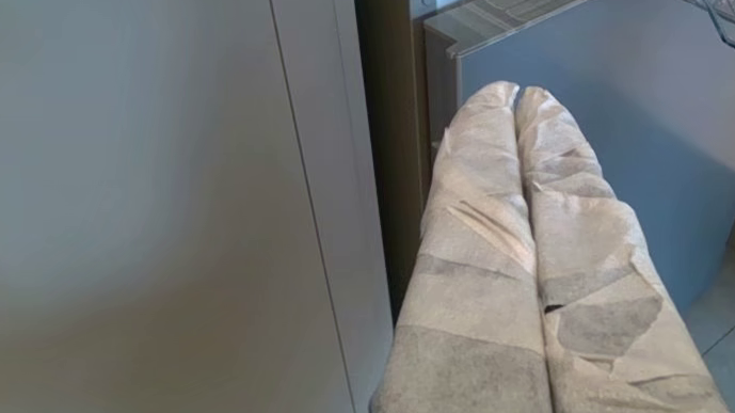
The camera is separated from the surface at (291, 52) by 21in.
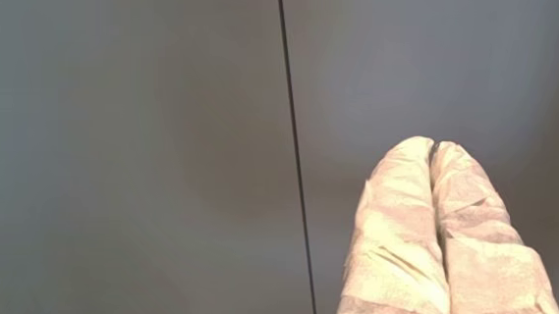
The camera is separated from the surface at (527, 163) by 30in.
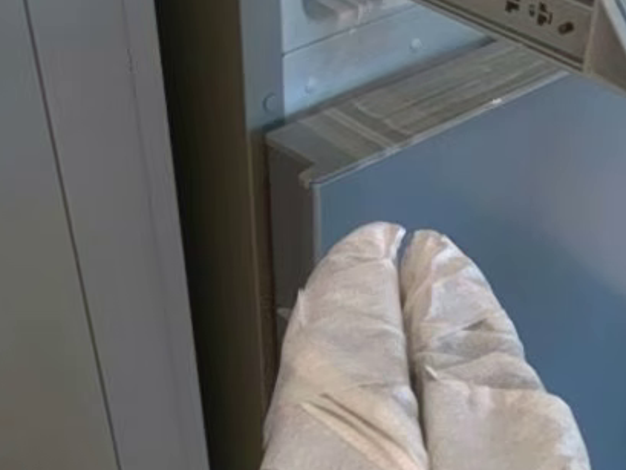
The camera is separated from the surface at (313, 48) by 22in.
